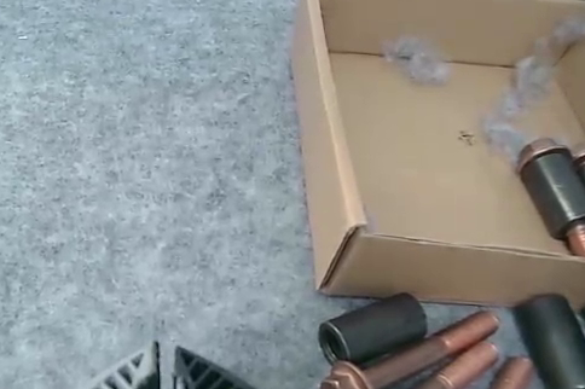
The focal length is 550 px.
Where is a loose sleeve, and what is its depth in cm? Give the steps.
Position in the image: (371, 326)
Edge pixels: (323, 351), (424, 311)
Span in pixels = √((424 - 323)² + (351 - 311)²) = 109 px
True span ≈ 3.3 cm
Distance from the camera = focal length · true span / span in pixels = 550 · 3.3 / 109 = 16.7 cm
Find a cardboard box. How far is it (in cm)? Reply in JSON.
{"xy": [326, 162], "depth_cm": 18.3}
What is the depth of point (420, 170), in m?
0.23
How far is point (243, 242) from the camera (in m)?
0.20
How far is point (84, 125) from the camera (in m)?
0.22
